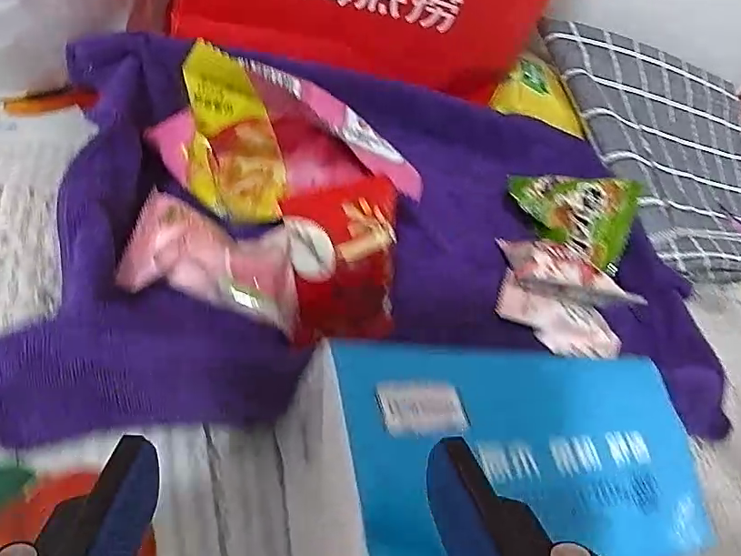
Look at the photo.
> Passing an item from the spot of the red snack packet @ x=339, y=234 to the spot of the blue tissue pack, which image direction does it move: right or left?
right
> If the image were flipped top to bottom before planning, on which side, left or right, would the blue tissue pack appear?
right
